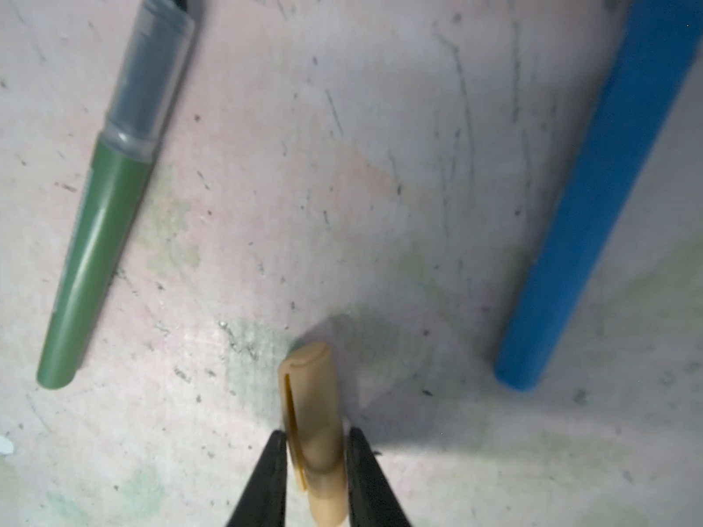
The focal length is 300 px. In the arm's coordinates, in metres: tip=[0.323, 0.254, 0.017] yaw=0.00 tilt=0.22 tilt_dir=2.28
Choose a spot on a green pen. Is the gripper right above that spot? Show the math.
Green pen: at (163, 30)
Spot straight below the gripper: (311, 442)
Error right in the image ≈ -0.032 m
Error up in the image ≈ 0.104 m
Image right, in the arm's axes = (cos(yaw), sin(yaw)) = (cos(0.00), sin(0.00)) = (1.000, 0.000)
Image up, in the arm's axes = (-sin(yaw), cos(yaw)) = (0.000, 1.000)
Move = error right * image right + error up * image up = -0.032 * (1.000, 0.000) + 0.104 * (0.000, 1.000) = (-0.032, 0.104) m
Goal = tip + move = (0.323, 0.254) + (-0.032, 0.104) = (0.291, 0.358) m
Distance to move = sqrt((-0.032)^2 + 0.104^2) = 0.109 m
Lined up (within 0.02 m)? 0.109 >= 0.02, so no
